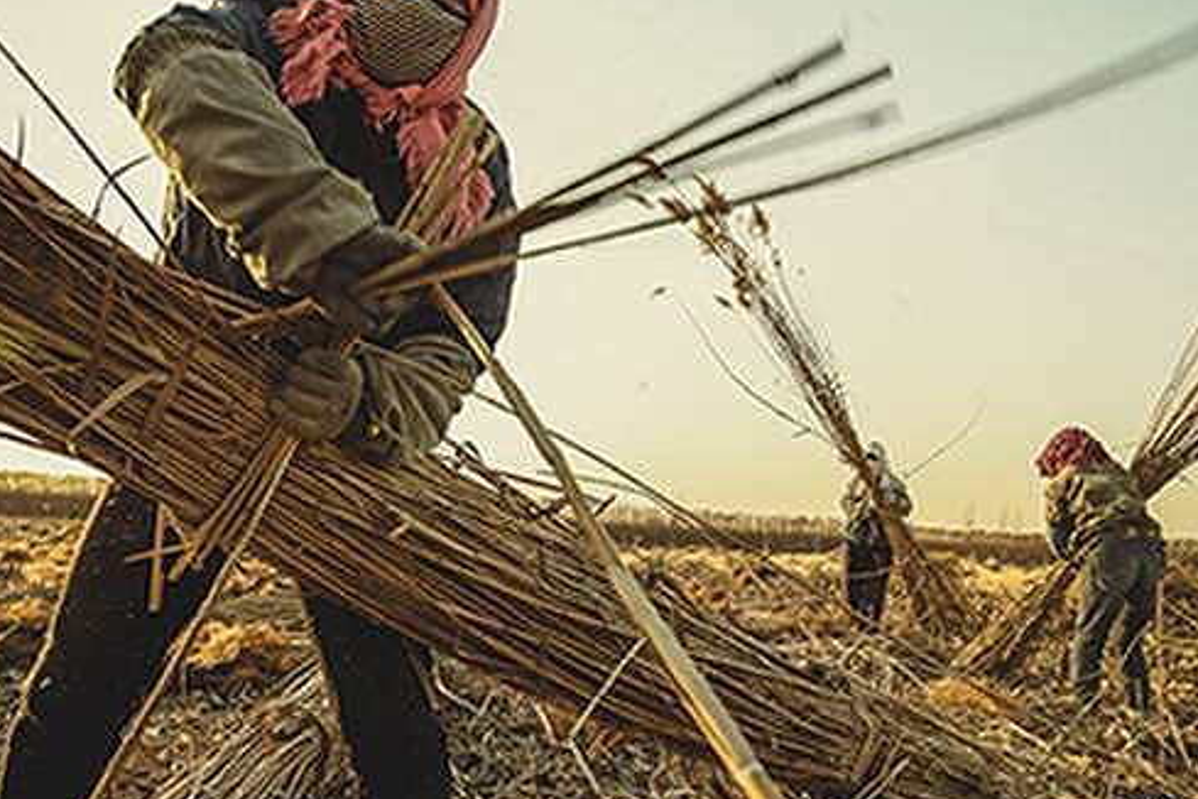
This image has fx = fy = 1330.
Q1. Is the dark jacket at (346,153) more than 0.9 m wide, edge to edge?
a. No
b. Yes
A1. a

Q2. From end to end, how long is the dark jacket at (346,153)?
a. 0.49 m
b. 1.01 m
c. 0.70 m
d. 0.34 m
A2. c

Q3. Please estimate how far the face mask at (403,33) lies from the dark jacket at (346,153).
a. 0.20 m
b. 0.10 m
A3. a

